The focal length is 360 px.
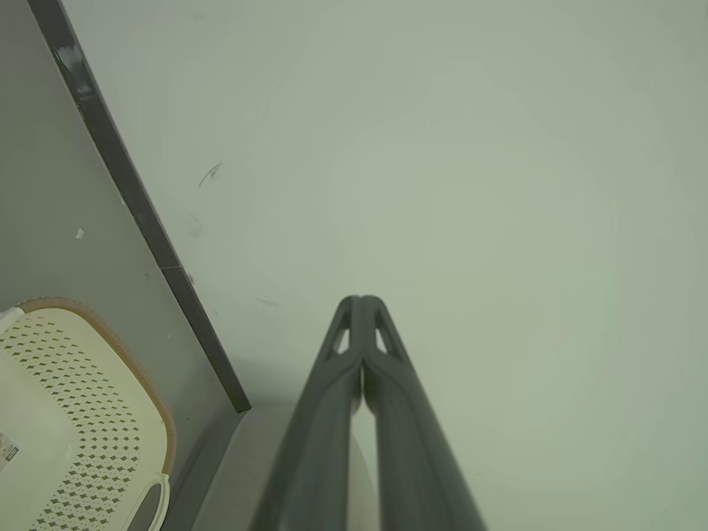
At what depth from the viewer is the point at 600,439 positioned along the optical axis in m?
0.76

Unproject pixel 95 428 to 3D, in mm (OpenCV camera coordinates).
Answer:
(-344, 218, 486)

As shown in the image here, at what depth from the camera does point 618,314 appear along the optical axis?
59.0 cm

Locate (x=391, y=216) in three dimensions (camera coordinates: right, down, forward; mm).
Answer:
(60, -77, 573)

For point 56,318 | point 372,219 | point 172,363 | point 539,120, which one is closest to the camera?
point 56,318

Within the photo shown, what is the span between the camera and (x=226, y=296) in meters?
0.71

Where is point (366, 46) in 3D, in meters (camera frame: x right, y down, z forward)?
(0.016, -0.281, 0.453)

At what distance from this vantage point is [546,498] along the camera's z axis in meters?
0.91

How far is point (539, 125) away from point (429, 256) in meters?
0.25

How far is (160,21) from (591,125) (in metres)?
0.59

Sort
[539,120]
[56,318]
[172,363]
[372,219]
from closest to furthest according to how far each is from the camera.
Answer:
1. [56,318]
2. [539,120]
3. [372,219]
4. [172,363]

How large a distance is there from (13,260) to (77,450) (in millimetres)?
262

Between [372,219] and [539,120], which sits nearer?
[539,120]

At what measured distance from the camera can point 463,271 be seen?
0.60 m

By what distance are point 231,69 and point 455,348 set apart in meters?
0.60

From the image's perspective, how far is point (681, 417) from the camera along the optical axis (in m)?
0.68

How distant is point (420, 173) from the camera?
53.0 centimetres

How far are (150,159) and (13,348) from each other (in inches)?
12.68

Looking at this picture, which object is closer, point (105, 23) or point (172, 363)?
point (105, 23)

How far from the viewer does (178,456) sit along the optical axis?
2.272ft

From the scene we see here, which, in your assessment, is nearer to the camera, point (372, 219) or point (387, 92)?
point (387, 92)

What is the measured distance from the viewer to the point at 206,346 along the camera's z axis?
0.79m

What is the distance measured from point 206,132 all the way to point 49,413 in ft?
1.42
